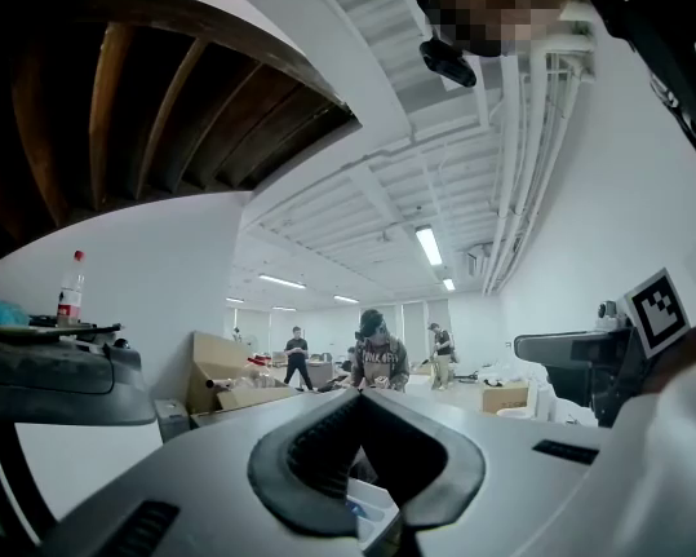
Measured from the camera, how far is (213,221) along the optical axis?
149.8 centimetres

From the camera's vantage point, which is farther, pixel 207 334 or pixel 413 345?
pixel 413 345

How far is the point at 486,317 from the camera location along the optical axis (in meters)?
4.194

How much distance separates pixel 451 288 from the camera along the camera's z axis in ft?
14.738

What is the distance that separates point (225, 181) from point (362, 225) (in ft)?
5.736

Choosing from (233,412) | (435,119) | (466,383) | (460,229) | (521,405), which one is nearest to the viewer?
(233,412)

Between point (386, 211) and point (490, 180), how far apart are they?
1.153 meters

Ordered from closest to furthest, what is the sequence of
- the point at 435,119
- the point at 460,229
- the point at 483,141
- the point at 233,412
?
the point at 233,412 → the point at 435,119 → the point at 483,141 → the point at 460,229

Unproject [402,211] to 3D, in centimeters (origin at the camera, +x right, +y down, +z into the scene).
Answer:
(66.6, -84.6, 230.8)

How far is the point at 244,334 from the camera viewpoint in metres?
5.198

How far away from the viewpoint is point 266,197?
172.0 centimetres

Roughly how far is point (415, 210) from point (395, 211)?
29.4cm

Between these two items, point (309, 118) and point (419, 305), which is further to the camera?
point (419, 305)

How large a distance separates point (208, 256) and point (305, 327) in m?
4.453

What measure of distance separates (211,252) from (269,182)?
0.788 m

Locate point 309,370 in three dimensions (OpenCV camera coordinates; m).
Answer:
(-1.014, 2.331, 4.601)

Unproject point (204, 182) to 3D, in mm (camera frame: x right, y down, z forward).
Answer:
(-1134, -768, 1282)

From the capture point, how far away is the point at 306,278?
15.786 feet

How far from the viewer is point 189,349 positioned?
118.6 cm

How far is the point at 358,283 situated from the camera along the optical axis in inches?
200.54

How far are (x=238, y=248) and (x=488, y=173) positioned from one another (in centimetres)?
374.7

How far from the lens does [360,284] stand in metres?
5.139

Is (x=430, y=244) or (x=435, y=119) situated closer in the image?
(x=435, y=119)
